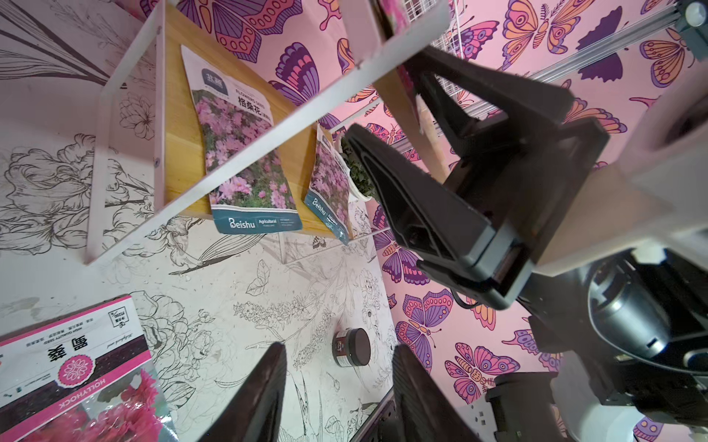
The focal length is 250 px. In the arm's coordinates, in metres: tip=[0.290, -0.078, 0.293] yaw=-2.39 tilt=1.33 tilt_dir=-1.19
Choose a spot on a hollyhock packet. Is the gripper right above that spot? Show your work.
Hollyhock packet: pixel (252, 201)
Spot straight below the gripper: (80, 395)
Offset right in the image ≈ 0.011 m
Offset up in the image ≈ 0.139 m
Image right, in the arm's axes = (cos(yaw), sin(yaw)) = (cos(-2.39), sin(-2.39)) = (-0.731, -0.683)
Image up, in the arm's axes = (-sin(yaw), cos(yaw)) = (0.683, -0.731)
Move = offset right × image right + offset up × image up = 0.011 × (-0.731, -0.683) + 0.139 × (0.683, -0.731) = (0.087, -0.109) m
Target = tip + move = (0.290, -0.078) + (0.087, -0.109) = (0.377, -0.187) m
Length of the move = √(0.087² + (-0.109)²) = 0.139 m
Lined up (within 0.02 m)? 0.139 ≥ 0.02, so no
